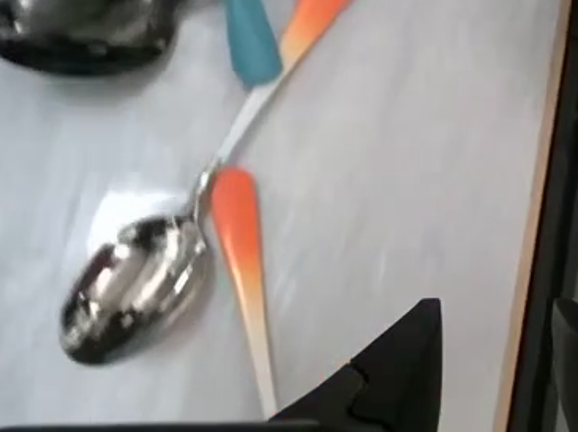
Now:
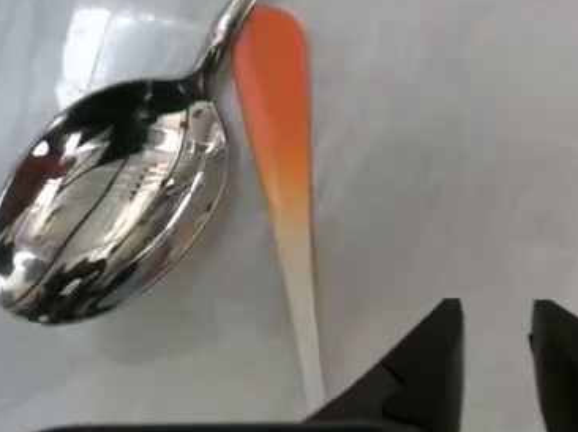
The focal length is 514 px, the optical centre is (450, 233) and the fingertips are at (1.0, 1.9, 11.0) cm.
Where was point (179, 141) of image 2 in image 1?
[177, 248]
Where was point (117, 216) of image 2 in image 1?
[142, 289]
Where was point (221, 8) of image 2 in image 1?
[202, 171]
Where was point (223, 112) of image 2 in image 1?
[204, 232]
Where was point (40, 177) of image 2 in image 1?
[100, 267]
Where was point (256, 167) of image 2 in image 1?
[226, 263]
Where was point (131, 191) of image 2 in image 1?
[150, 275]
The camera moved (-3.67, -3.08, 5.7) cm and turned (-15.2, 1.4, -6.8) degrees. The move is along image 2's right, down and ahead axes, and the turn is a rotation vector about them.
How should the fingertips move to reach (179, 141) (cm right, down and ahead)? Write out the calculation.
Match in image 1: (177, 248)
Lens distortion: small
Without the rotation = (177, 248) rotated by (15.2, -1.4, 6.8) degrees = (159, 73)
Disparity in y = 73 - 141 = -68 px
Pixels from centre = 73 - 233 = -160 px
Depth = (focal length · move down - pixels from centre · move ahead) / disparity = (514 · (-3.08) - (-160) · 5.7) / (-68) = (-1583.12 - (-912)) / (-68) = -671.12 / (-68) = 9.9 cm
Right of the camera = (x - centre x) · depth / focal length = (179 - 450) · 9.9 / 514 = -5.2 cm
Down from the camera = (y - centre y) · depth / focal length = (141 - 233) · 9.9 / 514 = -1.8 cm
Offset = (right, down, depth) - fingertips = (-5.2, -1.8, 9.9) - (1.0, 1.9, 11.0) = (-6.2, -3.7, -1.1) cm
Between the fingers? no
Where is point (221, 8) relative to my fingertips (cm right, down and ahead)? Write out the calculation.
Match in image 1: (202, 171)
Lens distortion: small
Without the rotation = (202, 171) rotated by (15.2, -1.4, 6.8) degrees = (184, -11)
Disparity in x = 184 - 221 = -37 px
Pixels from centre = 184 - 450 = -266 px
Depth = (focal length · move right - pixels from centre · move ahead) / disparity = (514 · (-3.67) - (-266) · 5.7) / (-37) = (-1886.38 - (-1516.2)) / (-37) = -370.18 / (-37) = 10.0 cm
Right of the camera = (x - centre x) · depth / focal length = (221 - 450) · 10.0 / 514 = -4.5 cm
Down from the camera = (y - centre y) · depth / focal length = (8 - 233) · 10.0 / 514 = -4.4 cm
Offset = (right, down, depth) - fingertips = (-4.5, -4.4, 10.0) - (1.0, 1.9, 11.0) = (-5.5, -6.3, -1.0) cm
Between the fingers? no
